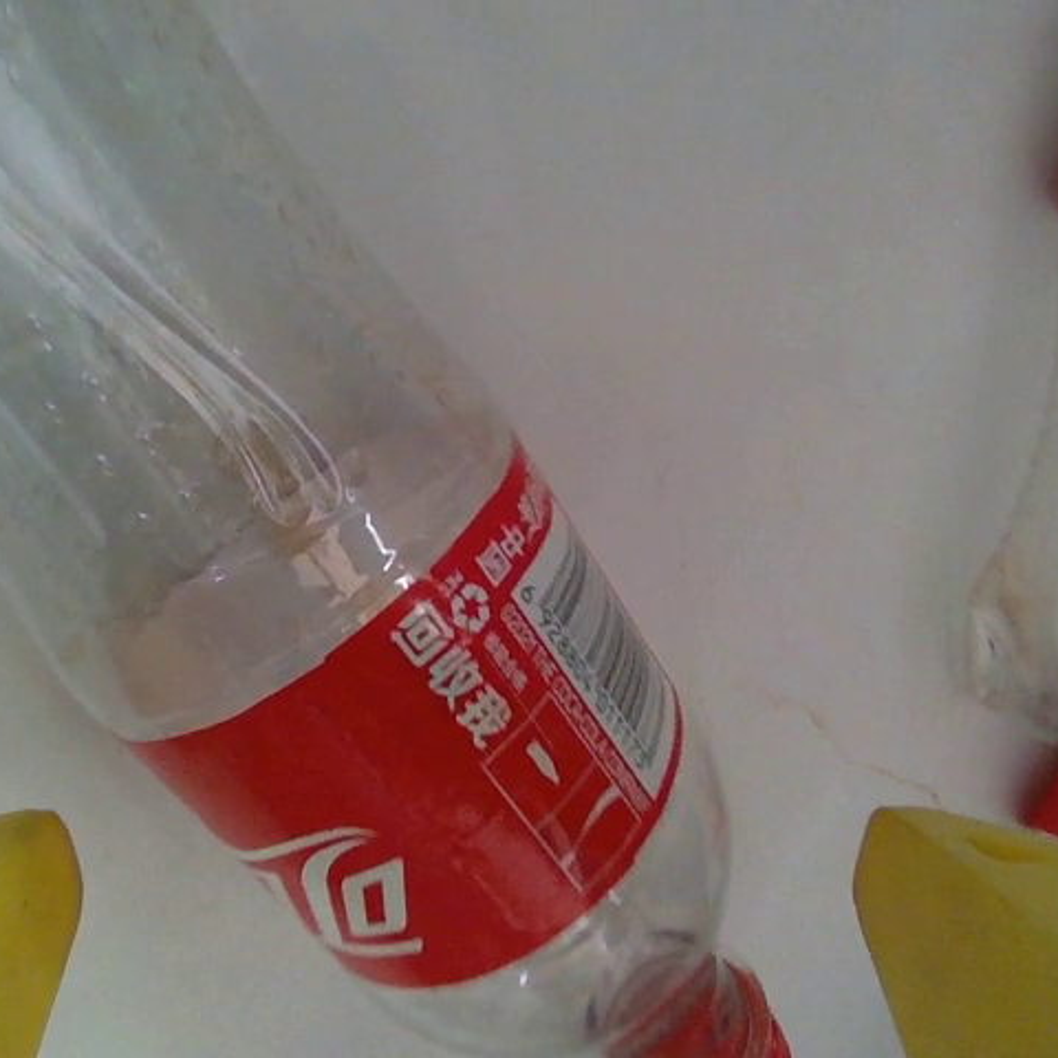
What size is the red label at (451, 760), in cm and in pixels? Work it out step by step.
Actual size: about 5.2 cm
Edges: (279, 892), (631, 624)
Size in the image = sqrt((631 - 279)^2 + (892 - 624)^2) = 442 px
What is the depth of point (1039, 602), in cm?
21.7
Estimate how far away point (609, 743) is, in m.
0.10
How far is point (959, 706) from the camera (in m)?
0.22
